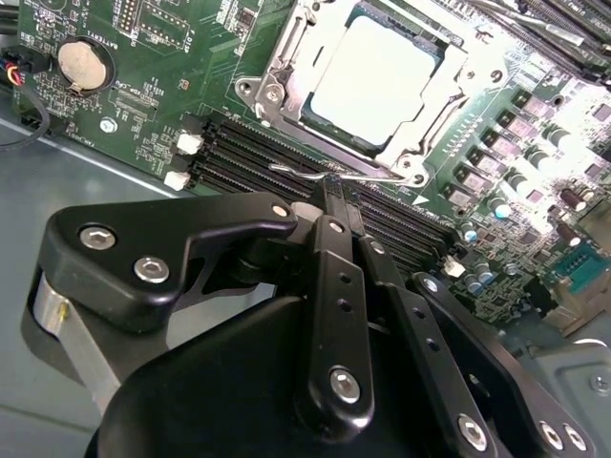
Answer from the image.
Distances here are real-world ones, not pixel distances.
### How much distance lies between the point at x=524, y=115 and the point at x=233, y=234, point to point?
0.149 metres.

### How much distance lies between the point at x=554, y=211 and the point at x=286, y=357, point to point?
0.184 metres.

### How much distance lies between the point at x=285, y=345 and the point at x=271, y=365, point to point?
0.006 metres.

### Where along the depth axis is the point at x=271, y=365, counting from the camera?
0.069 metres.

### is the point at x=233, y=234 nearer to camera compared to the point at x=524, y=115
(yes/no)
Yes.

